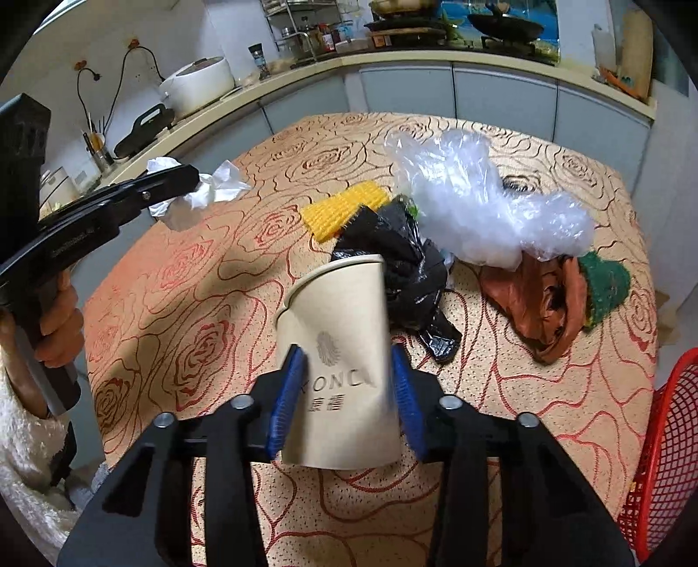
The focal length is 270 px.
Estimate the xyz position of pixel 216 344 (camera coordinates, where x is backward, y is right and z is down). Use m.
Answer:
(-0.190, -0.102, 0.045)

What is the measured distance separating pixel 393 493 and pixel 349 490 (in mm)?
23

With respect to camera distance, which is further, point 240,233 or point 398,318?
point 240,233

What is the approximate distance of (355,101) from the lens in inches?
35.95

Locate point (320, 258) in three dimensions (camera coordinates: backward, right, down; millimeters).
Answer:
(-221, -22, -24)

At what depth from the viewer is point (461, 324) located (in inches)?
6.17

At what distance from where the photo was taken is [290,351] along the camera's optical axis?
0.363ft

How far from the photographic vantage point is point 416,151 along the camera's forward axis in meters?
0.149

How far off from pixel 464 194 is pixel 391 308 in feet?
0.242

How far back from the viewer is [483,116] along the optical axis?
0.697m

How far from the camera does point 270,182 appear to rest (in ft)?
1.117

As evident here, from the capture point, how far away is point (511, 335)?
0.143 meters

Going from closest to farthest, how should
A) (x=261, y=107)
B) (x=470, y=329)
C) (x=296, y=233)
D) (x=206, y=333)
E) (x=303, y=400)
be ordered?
(x=303, y=400) < (x=470, y=329) < (x=206, y=333) < (x=296, y=233) < (x=261, y=107)

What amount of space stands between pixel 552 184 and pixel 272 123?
74.6 centimetres

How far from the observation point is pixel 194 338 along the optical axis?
0.651 ft

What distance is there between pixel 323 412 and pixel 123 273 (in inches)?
15.99

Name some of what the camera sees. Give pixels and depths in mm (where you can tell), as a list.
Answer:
- beige paper cup [340, 349]: 108 mm
- black bag [406, 265]: 131 mm
- green scrubber [607, 278]
- red mesh basket [668, 458]
- brown bag [541, 300]: 114 mm
- clear plastic bag [480, 204]

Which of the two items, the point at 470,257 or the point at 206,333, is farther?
the point at 206,333
